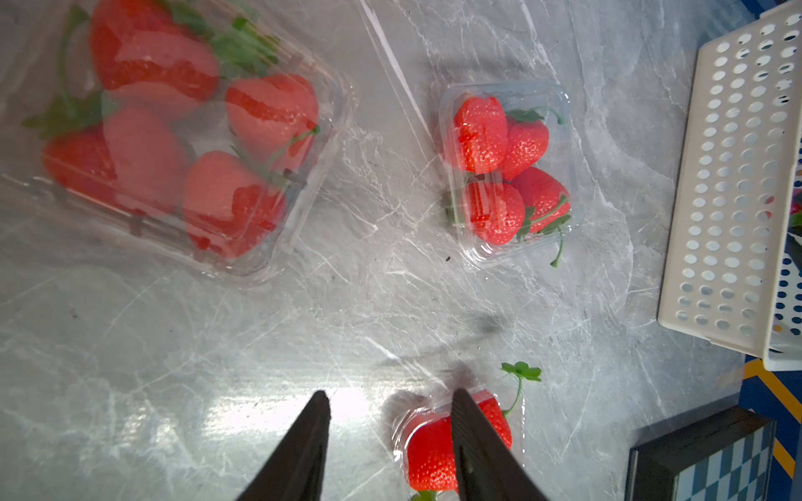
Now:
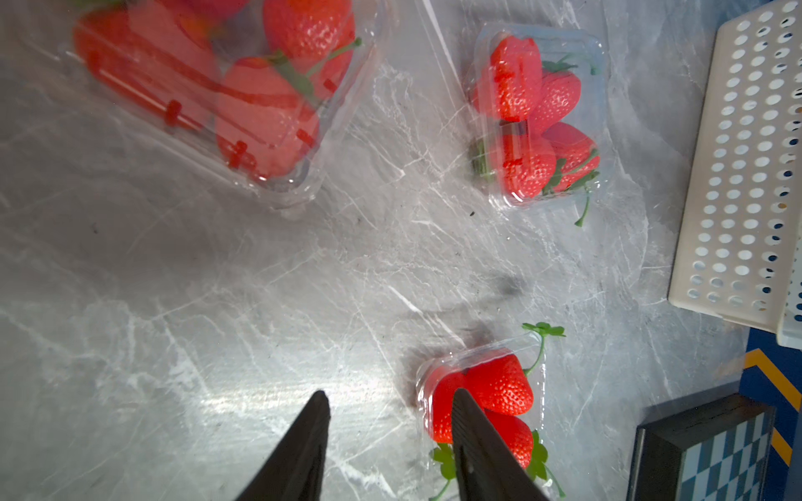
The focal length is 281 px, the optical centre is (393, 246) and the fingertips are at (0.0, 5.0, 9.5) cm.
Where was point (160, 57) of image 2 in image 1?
[123, 171]
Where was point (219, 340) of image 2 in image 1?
[198, 406]
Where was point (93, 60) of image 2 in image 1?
[61, 181]
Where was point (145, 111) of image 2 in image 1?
[112, 219]
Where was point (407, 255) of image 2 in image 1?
[383, 306]
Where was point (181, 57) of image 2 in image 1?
[143, 168]
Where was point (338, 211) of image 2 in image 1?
[312, 271]
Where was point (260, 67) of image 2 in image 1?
[223, 164]
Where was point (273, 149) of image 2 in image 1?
[236, 240]
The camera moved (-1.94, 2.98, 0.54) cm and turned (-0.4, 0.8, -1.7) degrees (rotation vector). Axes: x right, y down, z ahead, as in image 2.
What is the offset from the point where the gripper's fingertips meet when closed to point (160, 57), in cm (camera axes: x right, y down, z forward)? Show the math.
In image 1: (123, 171)
Lens distortion: small
With the camera's turn undone = (123, 171) rotated by (0.4, -0.8, 1.7) degrees = (117, 160)
Shift in y = 160 - 57 = 103 px
Pixels from centre = 160 - 246 = -86 px
Depth = (focal length × move down - pixels from centre × move ahead) / shift = (281 × 2.98 - (-86) × 0.54) / 103 = (837.38 - (-46.44)) / 103 = 883.82 / 103 = 8.6 cm
Right of the camera ≈ -7.1 cm
Down from the camera ≈ -5.4 cm
From the fingertips = (right, down, depth) - fingertips = (-7.1, -5.4, 8.6) - (0.0, 5.0, 9.5) = (-7.1, -10.4, -0.9) cm
Would closing now pinch that exact spot? no
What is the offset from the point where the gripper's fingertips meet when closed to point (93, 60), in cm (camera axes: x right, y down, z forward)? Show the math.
In image 1: (61, 181)
Lens distortion: small
With the camera's turn undone = (61, 181) rotated by (0.4, -0.8, 1.7) degrees = (53, 168)
Shift in y = 168 - 60 = 108 px
Pixels from centre = 168 - 246 = -78 px
Depth = (focal length × move down - pixels from centre × move ahead) / shift = (281 × 2.98 - (-78) × 0.54) / 108 = (837.38 - (-42.12)) / 108 = 879.5 / 108 = 8.1 cm
Right of the camera ≈ -8.7 cm
Down from the camera ≈ -5.1 cm
From the fingertips = (right, down, depth) - fingertips = (-8.7, -5.1, 8.1) - (0.0, 5.0, 9.5) = (-8.7, -10.1, -1.4) cm
Would closing now pinch that exact spot? no
